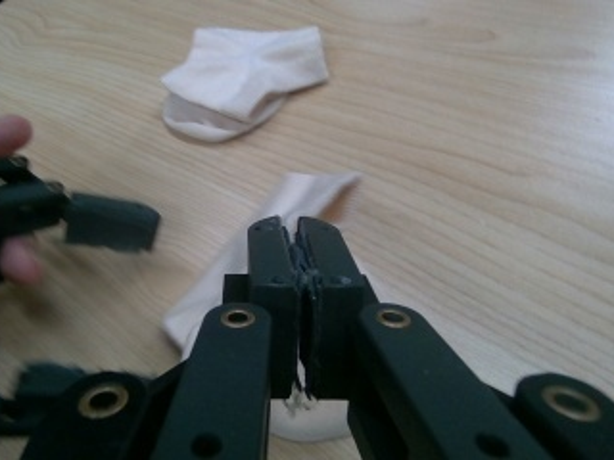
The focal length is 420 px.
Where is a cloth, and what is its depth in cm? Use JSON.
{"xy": [246, 66], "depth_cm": 24.7}
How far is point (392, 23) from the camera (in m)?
0.270
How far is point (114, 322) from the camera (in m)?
0.193
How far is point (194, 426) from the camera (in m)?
0.049
